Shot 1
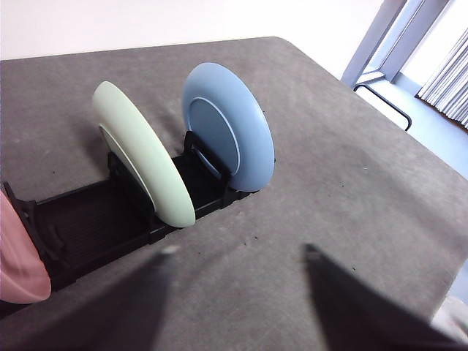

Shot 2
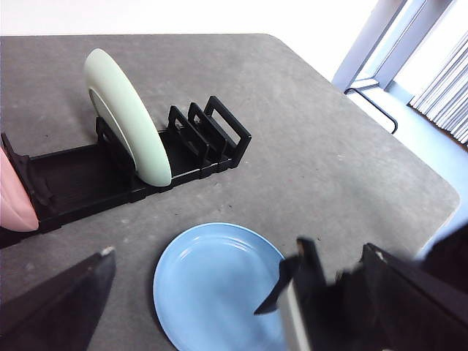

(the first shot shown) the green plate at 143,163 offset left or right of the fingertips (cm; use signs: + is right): -9.5
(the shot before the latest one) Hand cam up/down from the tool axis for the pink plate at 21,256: down
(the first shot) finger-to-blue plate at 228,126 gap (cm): 30.2
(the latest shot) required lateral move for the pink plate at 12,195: left
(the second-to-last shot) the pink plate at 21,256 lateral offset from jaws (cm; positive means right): -21.9
